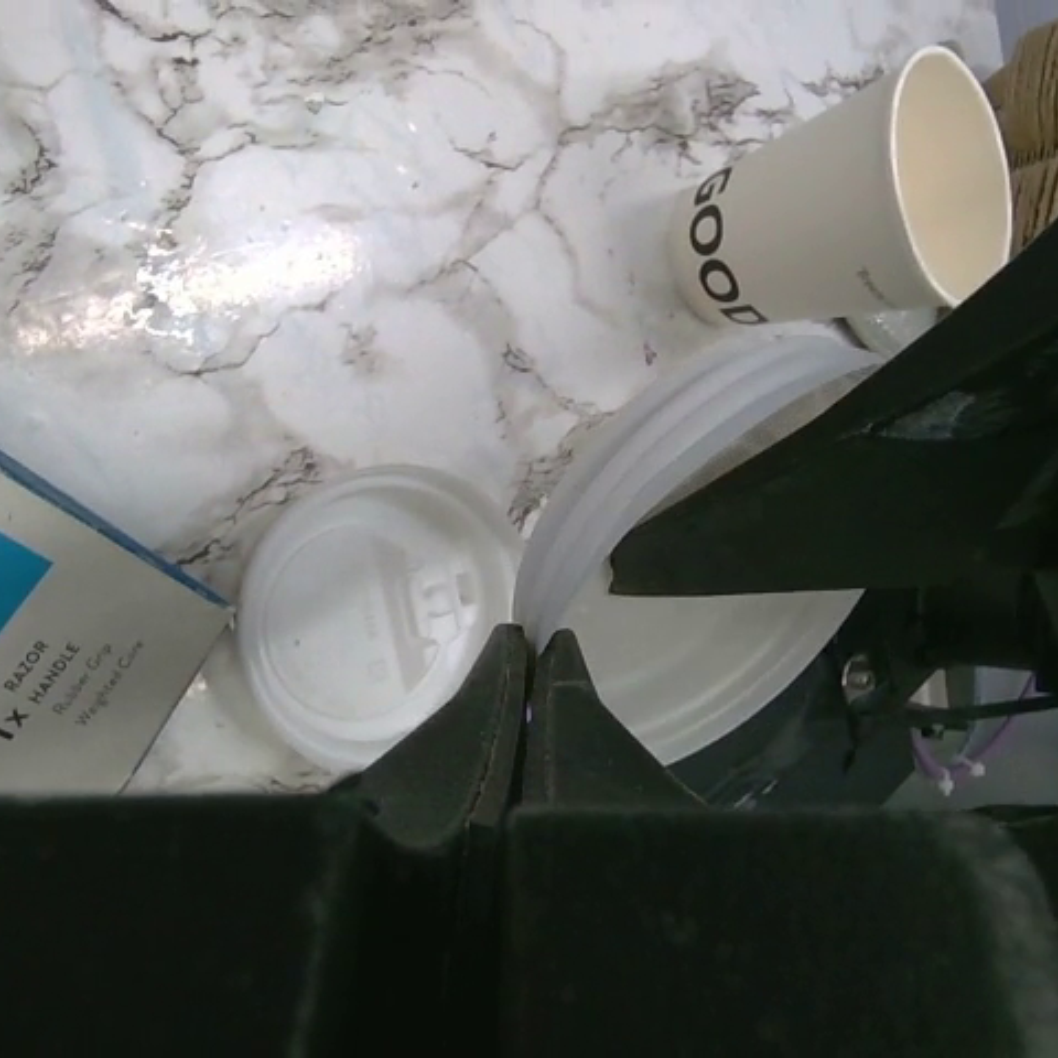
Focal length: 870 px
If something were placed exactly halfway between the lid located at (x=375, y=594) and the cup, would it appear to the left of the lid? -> no
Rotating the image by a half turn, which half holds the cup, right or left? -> left
